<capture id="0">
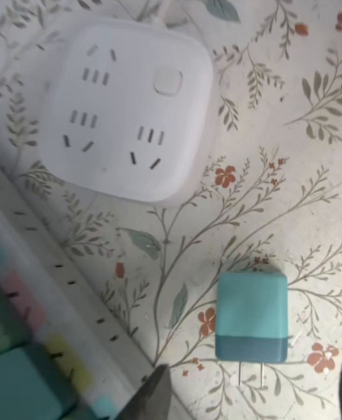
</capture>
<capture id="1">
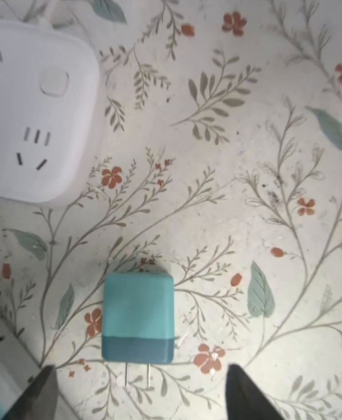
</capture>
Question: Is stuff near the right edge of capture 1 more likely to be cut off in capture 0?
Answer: yes

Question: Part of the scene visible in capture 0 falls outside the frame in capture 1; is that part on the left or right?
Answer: left

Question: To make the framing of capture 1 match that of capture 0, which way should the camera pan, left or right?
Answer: left

